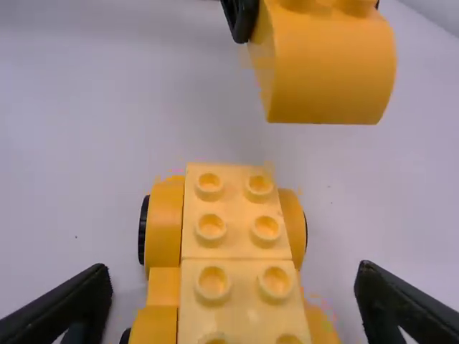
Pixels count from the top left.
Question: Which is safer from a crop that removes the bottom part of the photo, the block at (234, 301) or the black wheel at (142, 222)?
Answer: The black wheel

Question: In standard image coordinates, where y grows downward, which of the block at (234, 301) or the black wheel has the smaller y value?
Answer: The black wheel

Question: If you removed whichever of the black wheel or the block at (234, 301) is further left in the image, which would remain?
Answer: The block

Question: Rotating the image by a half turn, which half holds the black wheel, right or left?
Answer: Right

